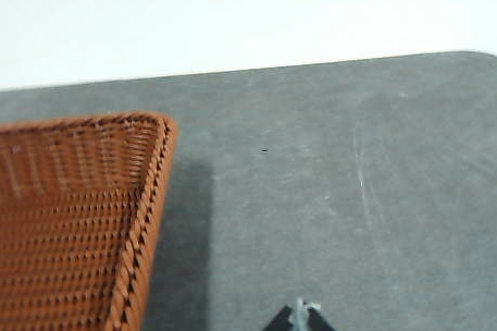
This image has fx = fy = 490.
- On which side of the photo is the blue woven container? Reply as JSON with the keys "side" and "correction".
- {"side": "left", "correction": "The woven container is orange-brown, not blue."}
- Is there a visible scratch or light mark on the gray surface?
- Yes, a thin pale line runs along the gray surface.
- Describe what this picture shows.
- An orange-brown woven basket sits partly in view on a scuffed gray surface with a white area behind it, and the tip of what looks like a gripper shows at the bottom edge.
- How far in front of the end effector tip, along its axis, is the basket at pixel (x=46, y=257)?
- about 194 mm
